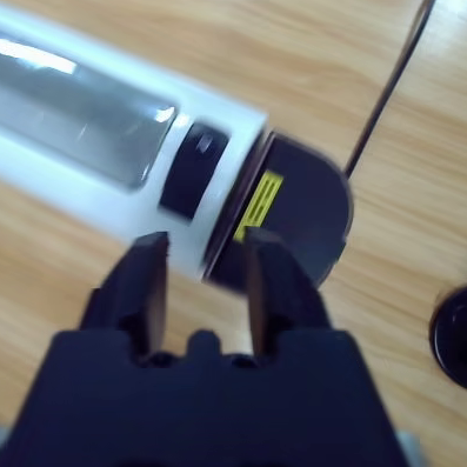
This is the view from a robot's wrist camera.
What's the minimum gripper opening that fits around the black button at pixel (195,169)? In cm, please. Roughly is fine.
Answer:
2cm.
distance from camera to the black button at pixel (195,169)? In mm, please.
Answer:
170mm.
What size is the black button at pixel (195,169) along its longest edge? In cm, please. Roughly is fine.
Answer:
5cm.
